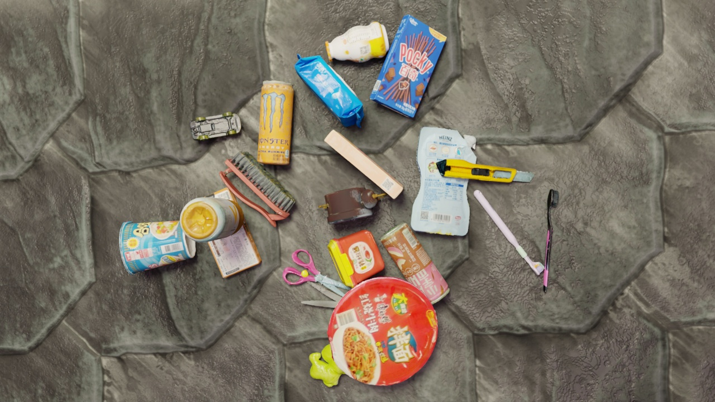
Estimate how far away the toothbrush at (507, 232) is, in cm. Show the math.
Edge pixels: (473, 192), (541, 272)
Real span across the line of sight: about 19.1 cm
Span in pixels = sqrt((541 - 473)^2 + (272 - 192)^2) = 105 px
Focal length: about 510 px
Distance = focal length * real span / span in pixels = 510 * 19.1 / 105 = 92.8 cm
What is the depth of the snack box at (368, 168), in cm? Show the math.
Edge pixels: (328, 133), (400, 194)
Real span across the line of sight: about 16.6 cm
Span in pixels = sqrt((400 - 328)^2 + (194 - 133)^2) = 94 px
Distance = focal length * real span / span in pixels = 510 * 16.6 / 94 = 90.1 cm
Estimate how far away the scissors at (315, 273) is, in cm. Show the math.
Edge pixels: (292, 253), (342, 296)
Real span across the line of sight: about 12.3 cm
Span in pixels = sqrt((342 - 292)^2 + (296 - 253)^2) = 66 px
Distance = focal length * real span / span in pixels = 510 * 12.3 / 66 = 95.0 cm
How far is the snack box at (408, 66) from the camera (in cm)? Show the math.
Edge pixels: (425, 24), (391, 109)
Real span across the line of sight: about 16.2 cm
Span in pixels = sqrt((425 - 391)^2 + (109 - 24)^2) = 92 px
Distance = focal length * real span / span in pixels = 510 * 16.2 / 92 = 89.8 cm
